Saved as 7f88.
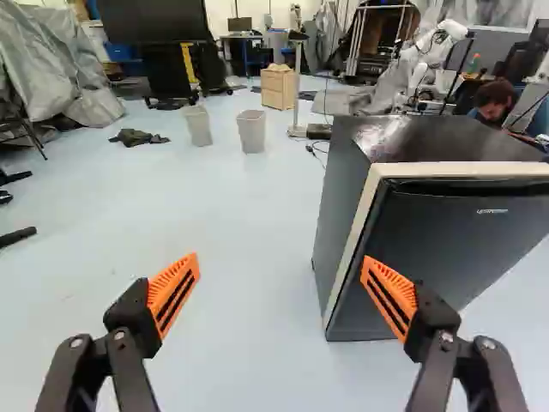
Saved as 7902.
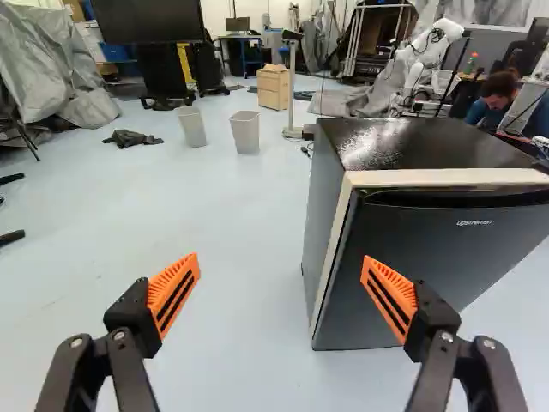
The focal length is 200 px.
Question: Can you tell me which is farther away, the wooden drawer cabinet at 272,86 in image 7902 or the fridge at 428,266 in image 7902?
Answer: The wooden drawer cabinet.

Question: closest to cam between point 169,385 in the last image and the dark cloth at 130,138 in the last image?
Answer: Point 169,385 in the last image.

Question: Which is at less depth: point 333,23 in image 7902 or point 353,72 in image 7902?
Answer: Point 353,72 in image 7902.

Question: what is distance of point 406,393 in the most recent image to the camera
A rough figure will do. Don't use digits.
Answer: Two feet.

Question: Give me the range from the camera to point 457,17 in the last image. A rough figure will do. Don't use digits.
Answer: Eight feet.

